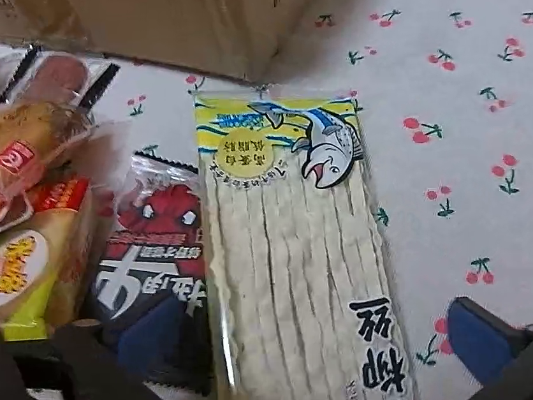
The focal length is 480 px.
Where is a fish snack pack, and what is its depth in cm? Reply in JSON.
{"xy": [307, 332], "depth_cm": 15.2}
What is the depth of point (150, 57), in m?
0.225
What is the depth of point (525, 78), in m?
0.213
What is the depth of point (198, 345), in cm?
15.4
